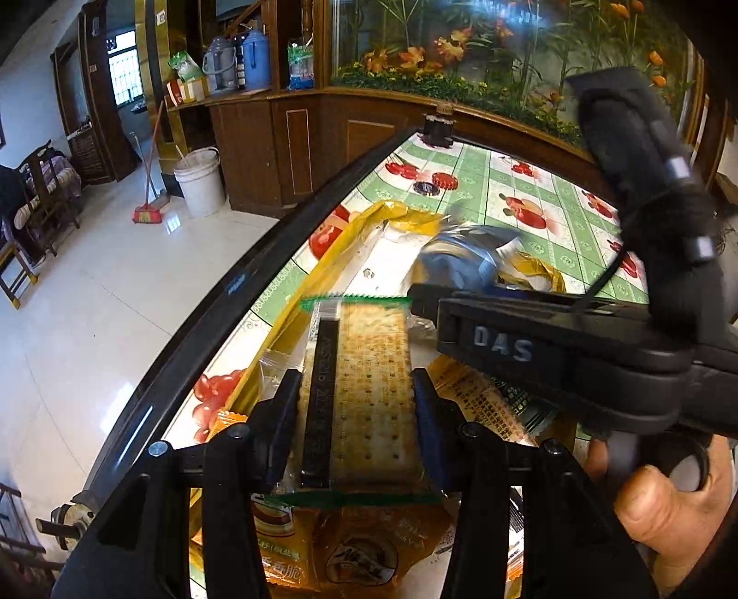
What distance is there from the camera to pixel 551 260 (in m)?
0.28

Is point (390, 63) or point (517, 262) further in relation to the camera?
point (390, 63)

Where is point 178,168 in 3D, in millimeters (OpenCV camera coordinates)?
(-1126, -855, 1406)

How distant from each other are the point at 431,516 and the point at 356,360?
0.283 ft

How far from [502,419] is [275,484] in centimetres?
10.7

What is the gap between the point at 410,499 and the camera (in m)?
0.08

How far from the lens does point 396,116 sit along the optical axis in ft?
3.42

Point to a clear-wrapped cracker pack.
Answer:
(365, 392)

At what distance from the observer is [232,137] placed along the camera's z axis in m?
1.22

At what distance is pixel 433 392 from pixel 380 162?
36.9cm

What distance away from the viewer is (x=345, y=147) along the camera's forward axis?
1.25 meters

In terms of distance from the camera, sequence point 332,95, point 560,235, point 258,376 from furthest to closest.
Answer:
point 332,95 → point 560,235 → point 258,376

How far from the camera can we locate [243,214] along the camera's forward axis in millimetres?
1606

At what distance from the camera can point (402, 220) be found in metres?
0.25

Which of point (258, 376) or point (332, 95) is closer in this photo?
point (258, 376)

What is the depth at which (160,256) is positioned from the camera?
137.1 centimetres

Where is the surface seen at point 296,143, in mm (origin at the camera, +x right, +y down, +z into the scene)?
(-292, -789, 1232)

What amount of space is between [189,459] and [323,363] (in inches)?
2.55
